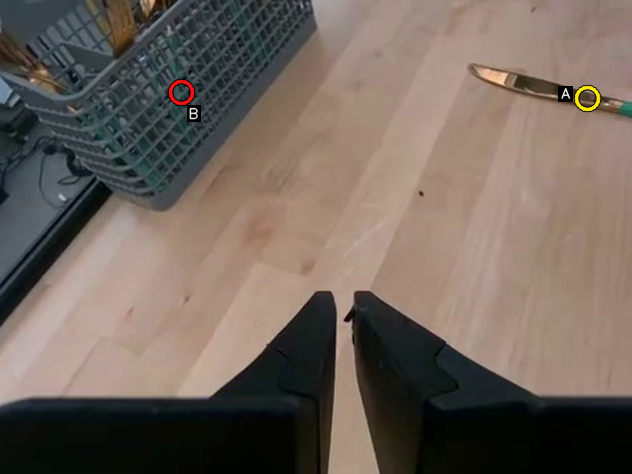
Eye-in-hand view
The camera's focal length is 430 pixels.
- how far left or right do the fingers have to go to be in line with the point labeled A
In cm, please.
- Right: 21.1 cm.
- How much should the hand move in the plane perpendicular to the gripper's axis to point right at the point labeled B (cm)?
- Left: 11.9 cm / up: 5.0 cm.
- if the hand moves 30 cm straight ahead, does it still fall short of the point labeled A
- No.
